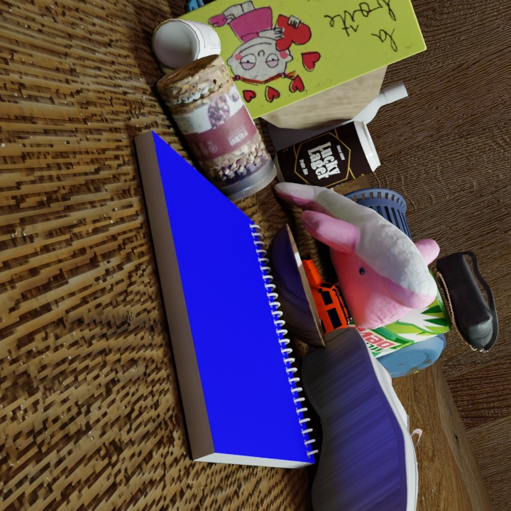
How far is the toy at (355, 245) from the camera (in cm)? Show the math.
Opposite edges: (286, 182), (375, 328)
Actual size: about 19.8 cm
Size in the image = sqrt((375 - 286)^2 + (328 - 182)^2) = 171 px
Focal length: about 650 px
Depth = focal length * actual size / size in the image = 650 * 19.8 / 171 = 75.3 cm
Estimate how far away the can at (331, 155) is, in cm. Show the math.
Opposite edges: (275, 160), (378, 155)
Actual size: about 13.6 cm
Size in the image = sqrt((378 - 275)^2 + (160 - 155)^2) = 103 px
Depth = focal length * actual size / size in the image = 650 * 13.6 / 103 = 85.8 cm
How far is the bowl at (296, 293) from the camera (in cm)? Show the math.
Opposite edges: (283, 225), (322, 347)
Actual size: about 11.6 cm
Size in the image = sqrt((322 - 283)^2 + (347 - 225)^2) = 128 px
Depth = focal length * actual size / size in the image = 650 * 11.6 / 128 = 58.9 cm
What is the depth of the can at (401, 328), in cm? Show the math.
Opposite edges: (368, 348), (447, 310)
Actual size: about 10.7 cm
Size in the image = sqrt((447 - 368)^2 + (348 - 310)^2) = 88 px
Depth = focal length * actual size / size in the image = 650 * 10.7 / 88 = 79.0 cm
